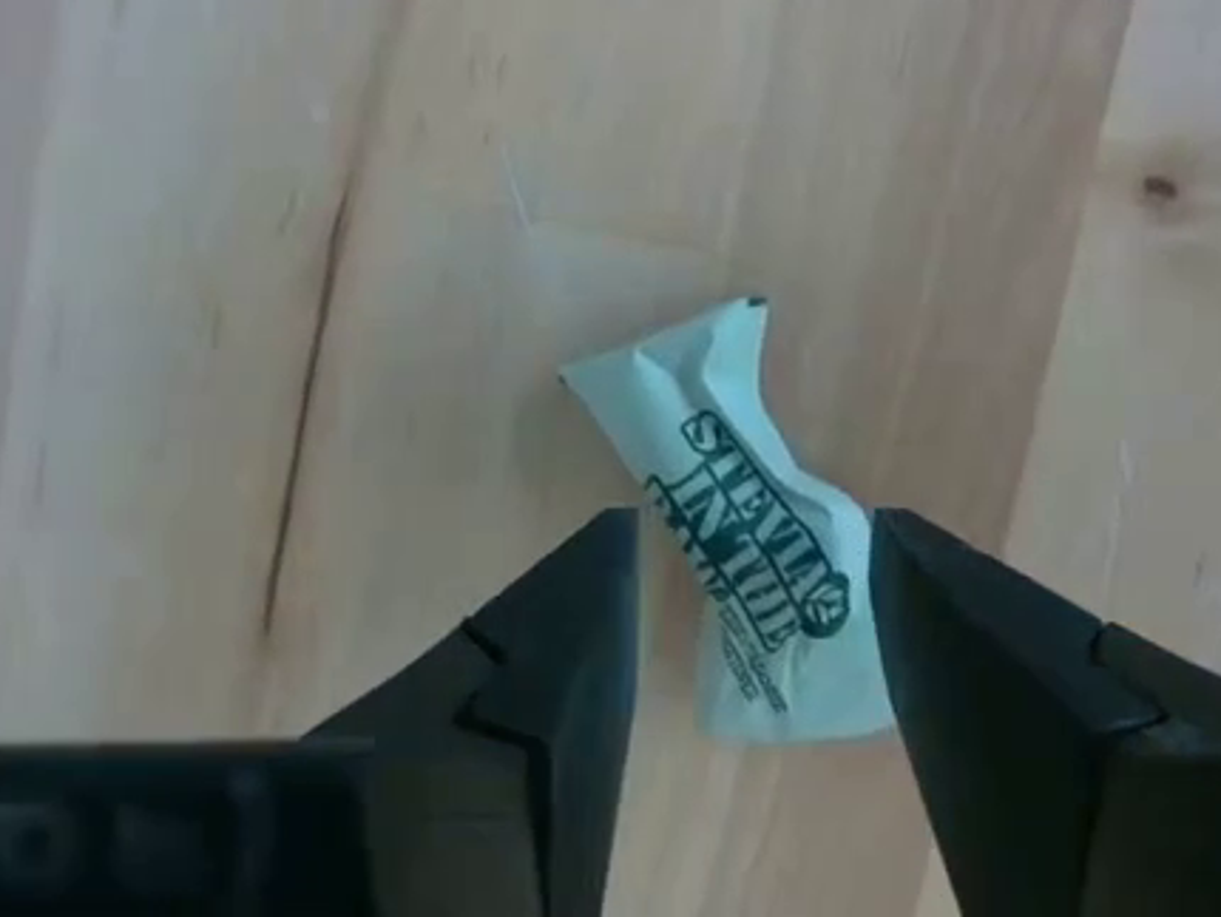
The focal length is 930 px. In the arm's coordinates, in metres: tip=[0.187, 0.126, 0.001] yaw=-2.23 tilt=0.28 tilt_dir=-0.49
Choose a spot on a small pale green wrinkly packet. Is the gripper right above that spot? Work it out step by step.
Small pale green wrinkly packet: at (770, 532)
Spot straight below the gripper: (776, 546)
Gap right in the image ≈ 0.000 m
Gap up in the image ≈ 0.002 m
Image right, in the arm's axes = (cos(yaw), sin(yaw)) = (cos(-2.23), sin(-2.23)) = (-0.612, -0.790)
Image up, in the arm's axes = (-sin(yaw), cos(yaw)) = (0.790, -0.612)
Move = gap right × image right + gap up × image up = 0.000 × (-0.612, -0.790) + 0.002 × (0.790, -0.612) = (0.002, -0.001) m
Target = tip + move = (0.187, 0.126) + (0.002, -0.001) = (0.189, 0.125) m
Distance to move = √(0.002² + (-0.001)²) = 0.002 m
Lined up (within 0.02 m)? 0.002 < 0.02, so yes
